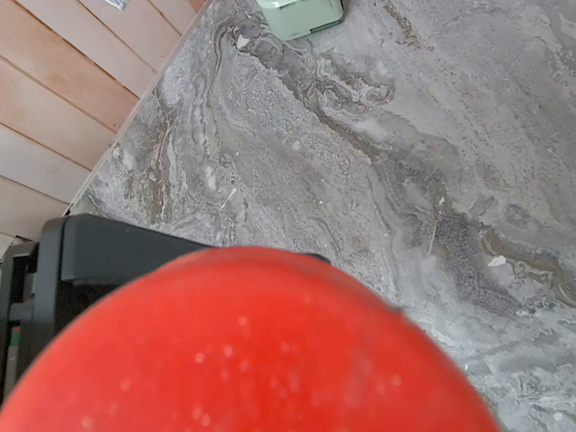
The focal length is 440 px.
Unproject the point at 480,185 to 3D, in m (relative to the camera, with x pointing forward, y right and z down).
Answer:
(0.385, 0.160, -0.026)

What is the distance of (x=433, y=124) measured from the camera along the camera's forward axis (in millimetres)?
418

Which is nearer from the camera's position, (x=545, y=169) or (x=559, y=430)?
(x=559, y=430)

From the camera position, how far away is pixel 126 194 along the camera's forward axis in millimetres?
580

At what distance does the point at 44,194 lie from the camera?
0.668 meters

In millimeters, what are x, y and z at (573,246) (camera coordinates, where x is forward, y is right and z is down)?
(346, 208, 19)

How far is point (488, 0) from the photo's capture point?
1.403 ft

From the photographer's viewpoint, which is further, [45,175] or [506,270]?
[45,175]

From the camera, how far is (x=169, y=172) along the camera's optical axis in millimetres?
553

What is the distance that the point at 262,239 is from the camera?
0.465 meters

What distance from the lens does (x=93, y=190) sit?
61.2cm

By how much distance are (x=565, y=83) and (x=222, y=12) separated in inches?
16.70

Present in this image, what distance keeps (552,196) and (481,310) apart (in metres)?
0.100

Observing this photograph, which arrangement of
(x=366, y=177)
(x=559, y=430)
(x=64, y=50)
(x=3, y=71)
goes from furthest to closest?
(x=64, y=50)
(x=3, y=71)
(x=366, y=177)
(x=559, y=430)

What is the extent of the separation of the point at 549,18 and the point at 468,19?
0.218 feet

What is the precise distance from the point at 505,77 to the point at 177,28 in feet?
1.614

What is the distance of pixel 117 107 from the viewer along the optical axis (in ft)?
2.225

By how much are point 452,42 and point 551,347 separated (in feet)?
0.863

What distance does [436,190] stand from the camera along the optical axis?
400 millimetres

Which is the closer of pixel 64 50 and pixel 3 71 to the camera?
pixel 3 71

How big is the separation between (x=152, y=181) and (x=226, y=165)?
117 mm

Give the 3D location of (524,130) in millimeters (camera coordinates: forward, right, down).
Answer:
(382, 196, -69)

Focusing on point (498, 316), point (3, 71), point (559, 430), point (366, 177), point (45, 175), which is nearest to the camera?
point (559, 430)
